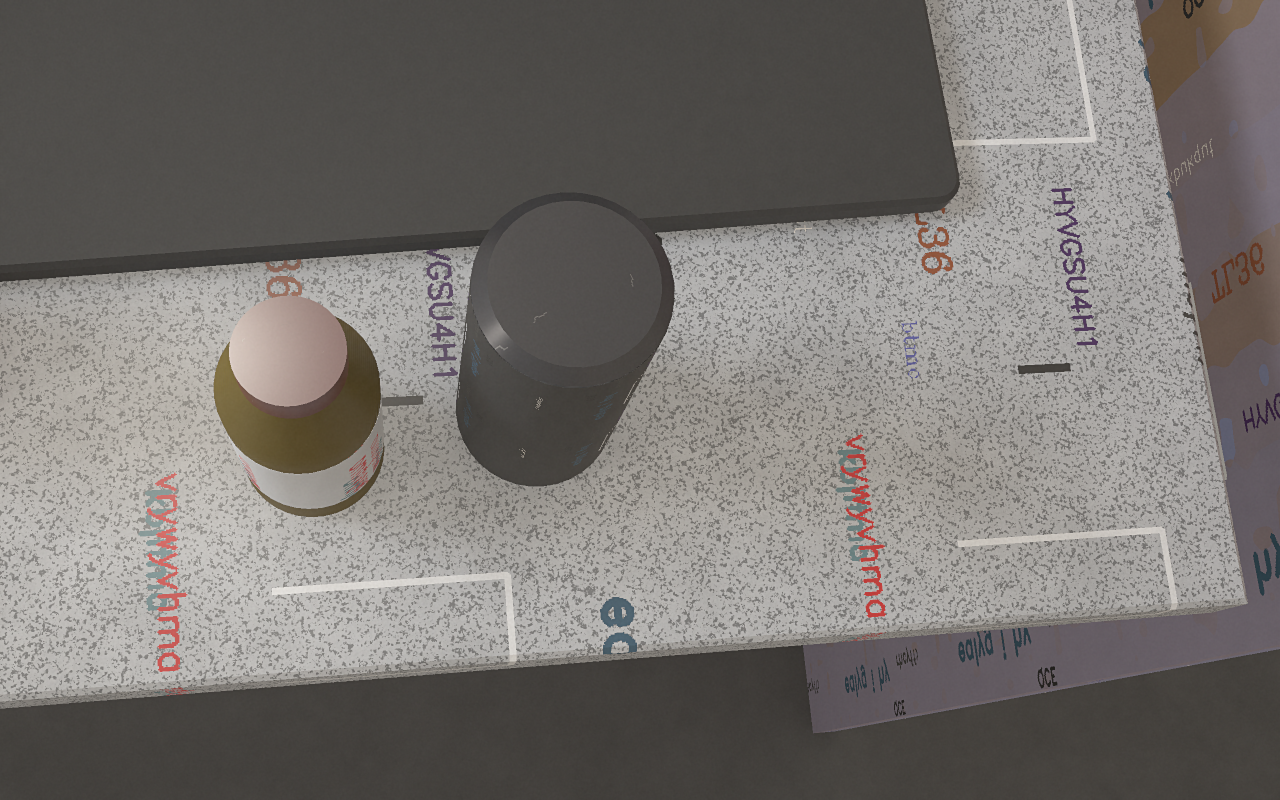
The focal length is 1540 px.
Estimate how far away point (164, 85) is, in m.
0.520
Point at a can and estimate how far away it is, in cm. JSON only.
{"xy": [558, 334], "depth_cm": 39.0}
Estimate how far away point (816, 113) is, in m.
0.553
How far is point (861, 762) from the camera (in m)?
1.371
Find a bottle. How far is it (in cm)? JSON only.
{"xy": [302, 406], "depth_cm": 39.9}
